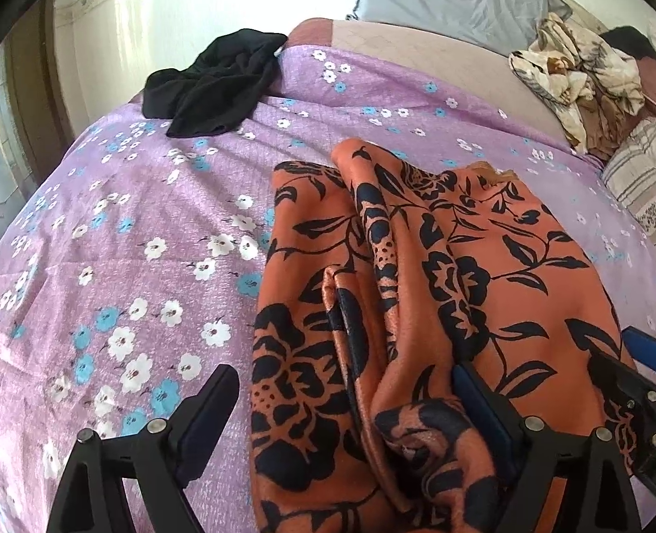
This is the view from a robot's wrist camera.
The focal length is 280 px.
Judging from the image, how far is the surface at (431,451) from the surface at (166,313)? (Unit: cm) Number only.
15.9

I want to know how far the surface at (211,95) is from the camera. (Unit: cm) Number only.
35.4

Is the surface at (431,451) set back farther from the camera than the surface at (164,213)? Reply YES or NO.
NO.

Is the distance from the camera to the surface at (392,255) greater than the distance to the surface at (269,96)? Reply YES or NO.
NO.

